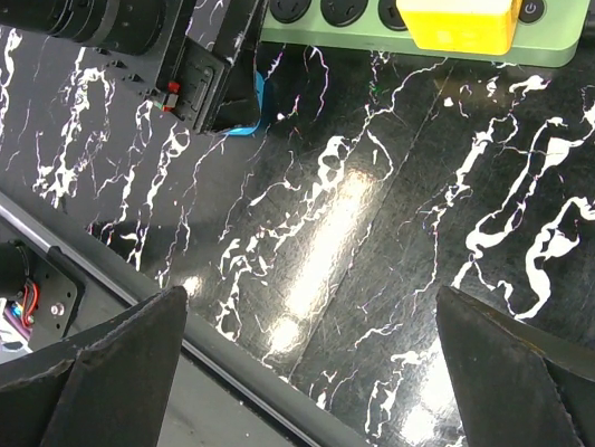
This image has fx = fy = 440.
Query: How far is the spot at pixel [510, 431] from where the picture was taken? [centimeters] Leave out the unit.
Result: 9.0
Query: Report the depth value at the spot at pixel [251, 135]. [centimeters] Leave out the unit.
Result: 38.5
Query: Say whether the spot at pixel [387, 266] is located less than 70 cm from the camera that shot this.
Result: Yes
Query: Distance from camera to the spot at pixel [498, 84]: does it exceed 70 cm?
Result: No
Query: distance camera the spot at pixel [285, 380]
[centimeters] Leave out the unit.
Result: 36.7
